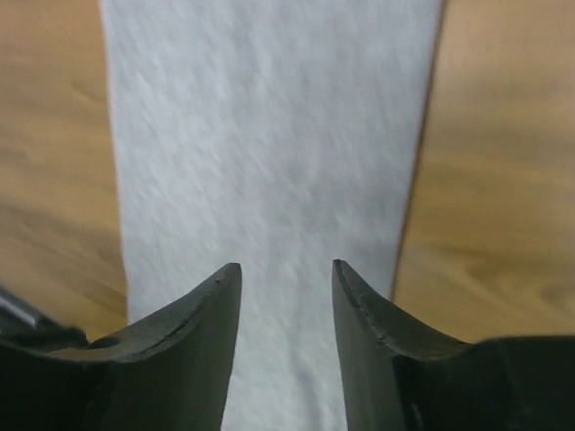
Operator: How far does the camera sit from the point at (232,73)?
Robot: 210 mm.
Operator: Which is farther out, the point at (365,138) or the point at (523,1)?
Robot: The point at (365,138).
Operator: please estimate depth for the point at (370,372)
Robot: 64 mm.
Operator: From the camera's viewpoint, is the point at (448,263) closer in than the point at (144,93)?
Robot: Yes.
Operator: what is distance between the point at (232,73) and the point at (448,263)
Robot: 147 mm.
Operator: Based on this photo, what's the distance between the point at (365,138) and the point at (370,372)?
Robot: 134 mm.
